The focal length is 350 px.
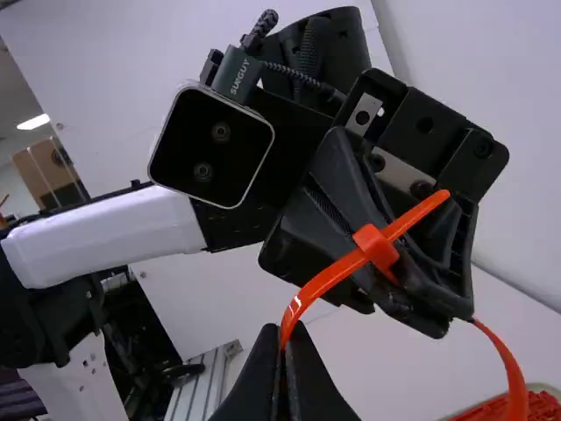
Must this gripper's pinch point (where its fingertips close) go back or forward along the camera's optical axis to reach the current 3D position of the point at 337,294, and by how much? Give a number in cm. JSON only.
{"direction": "forward", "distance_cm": 7.4}

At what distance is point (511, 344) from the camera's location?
58.4 centimetres

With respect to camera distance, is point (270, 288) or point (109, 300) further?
point (109, 300)

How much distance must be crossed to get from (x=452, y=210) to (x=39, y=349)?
344 millimetres

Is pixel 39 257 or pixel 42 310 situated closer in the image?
pixel 39 257

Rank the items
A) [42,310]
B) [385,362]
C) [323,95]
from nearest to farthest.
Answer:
[323,95], [42,310], [385,362]

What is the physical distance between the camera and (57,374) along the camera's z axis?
1.048ft

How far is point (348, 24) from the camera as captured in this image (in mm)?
195

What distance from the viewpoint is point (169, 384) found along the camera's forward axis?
0.864m

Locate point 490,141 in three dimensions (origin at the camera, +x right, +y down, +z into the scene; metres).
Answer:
(0.081, -0.028, 0.133)

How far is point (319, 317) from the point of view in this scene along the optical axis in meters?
0.909

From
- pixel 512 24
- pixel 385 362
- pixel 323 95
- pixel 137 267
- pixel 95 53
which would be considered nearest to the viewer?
pixel 323 95

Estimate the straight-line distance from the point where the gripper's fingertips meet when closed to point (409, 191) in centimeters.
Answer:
7.7

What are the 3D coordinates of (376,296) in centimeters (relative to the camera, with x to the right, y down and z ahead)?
(2.3, 2.0, 8.3)

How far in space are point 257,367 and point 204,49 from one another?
81.2cm

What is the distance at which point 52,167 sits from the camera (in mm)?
2643

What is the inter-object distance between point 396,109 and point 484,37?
0.548 metres

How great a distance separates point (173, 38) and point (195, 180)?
73.9cm

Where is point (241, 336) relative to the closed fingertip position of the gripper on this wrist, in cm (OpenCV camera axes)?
(-10.6, 28.6, 80.9)

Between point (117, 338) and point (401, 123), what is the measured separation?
213.3cm

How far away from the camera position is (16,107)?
338.1 cm

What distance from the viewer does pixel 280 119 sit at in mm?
155

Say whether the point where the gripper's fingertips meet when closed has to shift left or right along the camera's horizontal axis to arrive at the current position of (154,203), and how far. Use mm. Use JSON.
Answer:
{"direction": "left", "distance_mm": 94}

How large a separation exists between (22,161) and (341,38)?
3181mm

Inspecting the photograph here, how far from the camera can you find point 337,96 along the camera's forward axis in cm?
19.9

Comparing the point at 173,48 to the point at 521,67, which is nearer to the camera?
the point at 521,67

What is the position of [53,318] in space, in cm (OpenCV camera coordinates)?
(-20.7, 9.5, 30.9)
